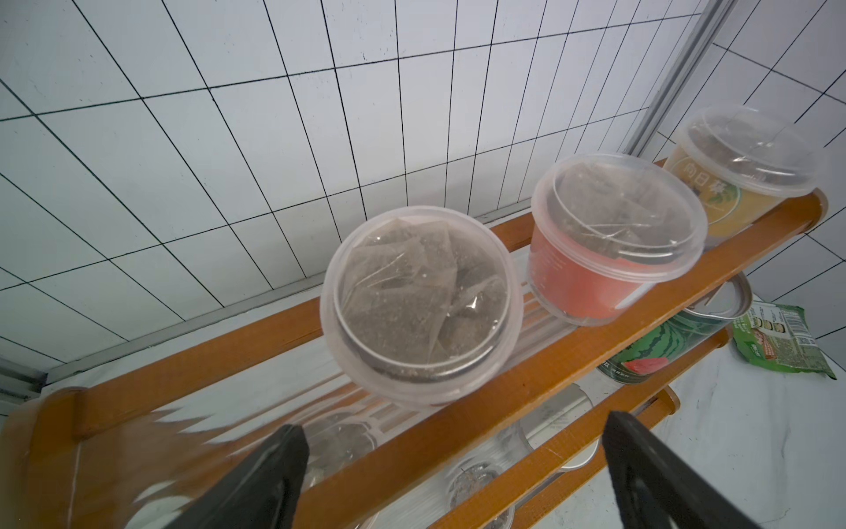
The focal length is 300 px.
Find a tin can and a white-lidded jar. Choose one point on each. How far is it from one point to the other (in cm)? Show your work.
Tin can: pixel (727, 302), depth ≈ 20.5 cm
White-lidded jar: pixel (421, 300), depth ≈ 11.1 cm
Offset in the image plane ≈ 20.7 cm
Depth offset = 20.5 - 11.1 = 9.4 cm
Straight-line distance = √(offset in the image plane² + depth offset²) = √(20.7² + 9.4²) = 22.7 cm
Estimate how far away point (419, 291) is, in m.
0.11
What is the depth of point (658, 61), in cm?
55.9
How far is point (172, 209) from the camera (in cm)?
35.5
